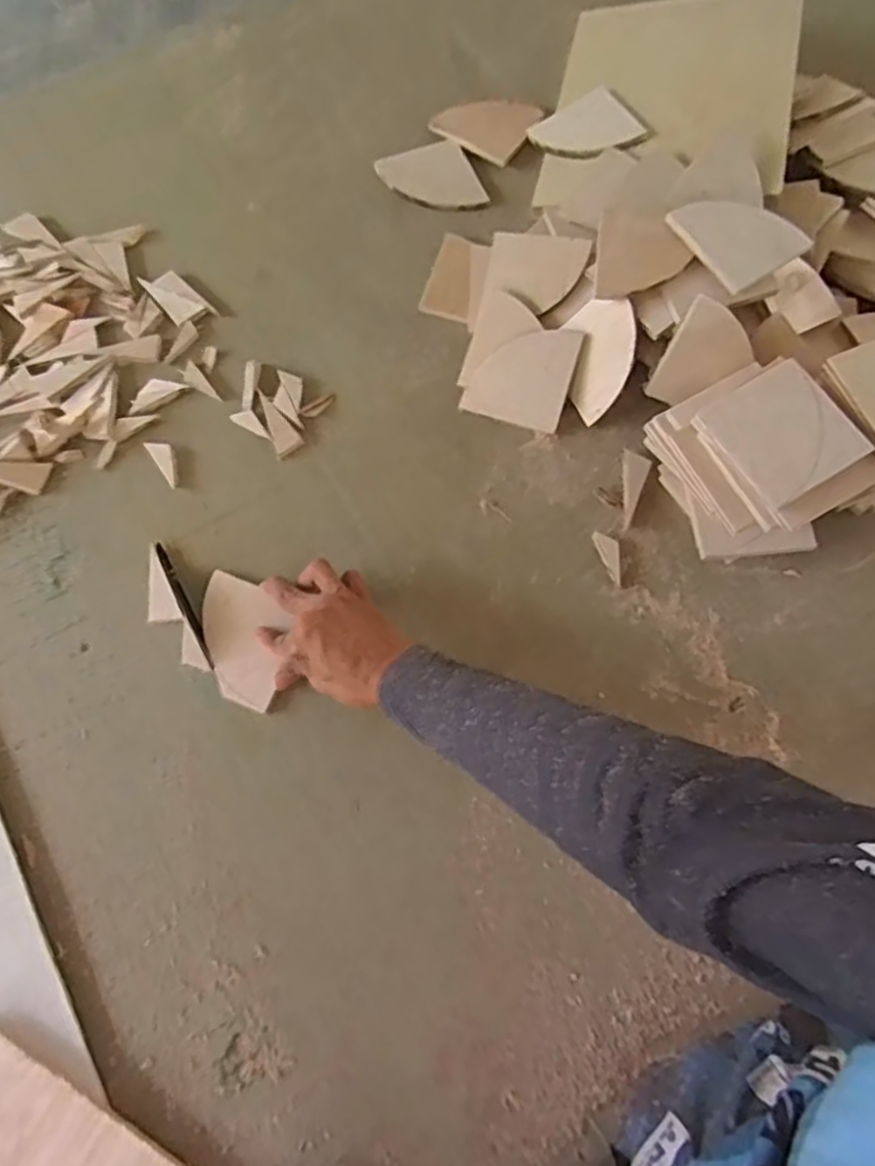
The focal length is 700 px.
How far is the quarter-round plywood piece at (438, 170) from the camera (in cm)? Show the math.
Edge pixels: (376, 174), (476, 174)
Actual size ≈ 11.3 cm
Size in the image = 476 - 376 = 100 px
Depth = focal length × actual size / size in the image = 700 × 11.3 / 100 = 79.1 cm
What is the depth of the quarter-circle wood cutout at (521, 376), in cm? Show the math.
Edge pixels: (564, 329), (533, 432)
Actual size ≈ 10.7 cm
Size in the image = √((564 - 533)² + (432 - 329)²) = 108 px
Depth = focal length × actual size / size in the image = 700 × 10.7 / 108 = 69.4 cm
